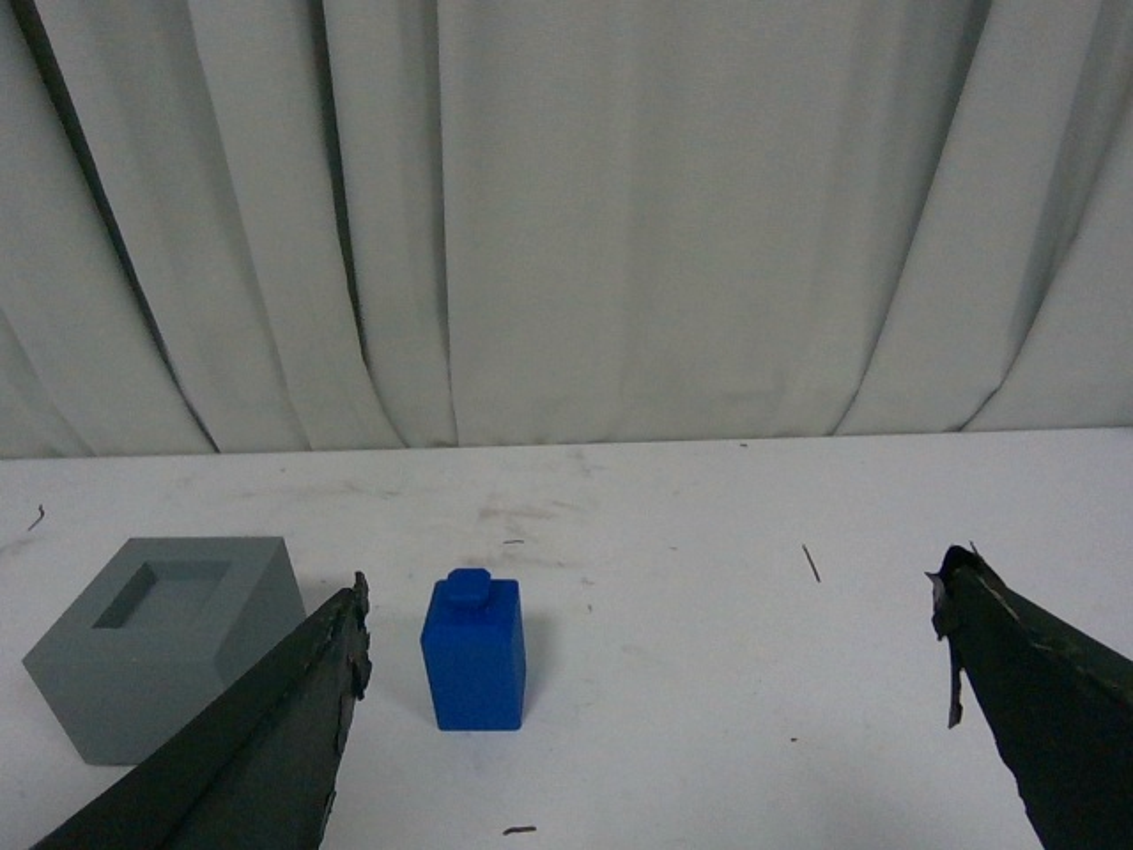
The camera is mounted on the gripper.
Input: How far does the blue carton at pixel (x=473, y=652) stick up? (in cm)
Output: 8.9
